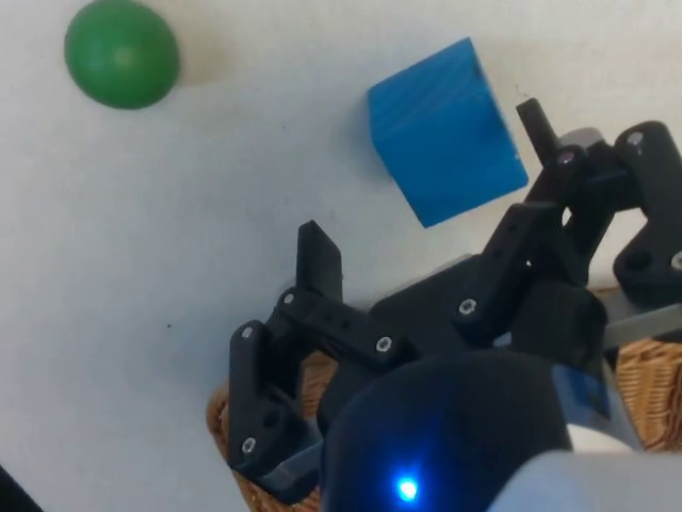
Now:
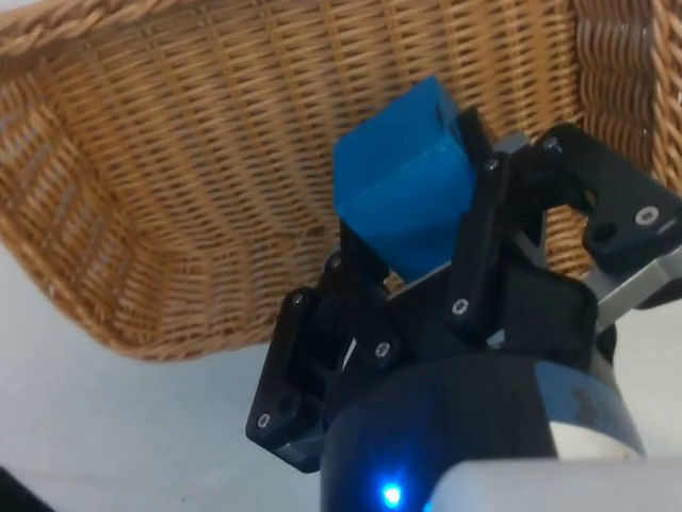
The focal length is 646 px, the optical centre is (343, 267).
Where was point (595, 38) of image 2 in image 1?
out of view
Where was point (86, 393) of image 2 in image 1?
out of view
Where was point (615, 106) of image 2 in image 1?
out of view
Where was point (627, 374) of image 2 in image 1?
out of view
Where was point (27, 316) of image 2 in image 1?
[183, 483]
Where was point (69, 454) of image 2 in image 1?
out of view
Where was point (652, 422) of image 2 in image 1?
out of view
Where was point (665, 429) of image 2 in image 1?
out of view
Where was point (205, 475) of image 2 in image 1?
out of view
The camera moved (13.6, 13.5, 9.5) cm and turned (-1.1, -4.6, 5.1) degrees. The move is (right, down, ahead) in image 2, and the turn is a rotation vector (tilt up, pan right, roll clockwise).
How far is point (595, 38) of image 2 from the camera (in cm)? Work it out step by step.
In image 1: out of view, so can't triangulate
Depth by eye ≈ 27.2 cm
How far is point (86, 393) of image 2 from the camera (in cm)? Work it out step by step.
In image 1: out of view, so can't triangulate
Depth by eye ≈ 47.4 cm
